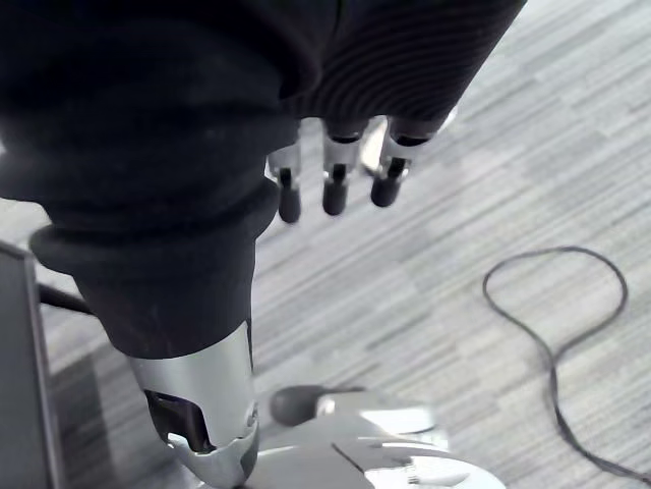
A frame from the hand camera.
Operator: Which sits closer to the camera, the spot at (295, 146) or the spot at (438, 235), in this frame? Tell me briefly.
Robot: The spot at (295, 146).
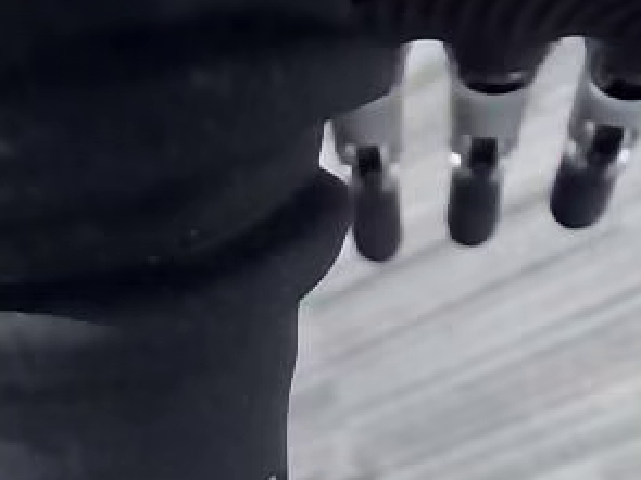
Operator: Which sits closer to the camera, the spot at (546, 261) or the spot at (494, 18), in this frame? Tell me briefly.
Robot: The spot at (494, 18).
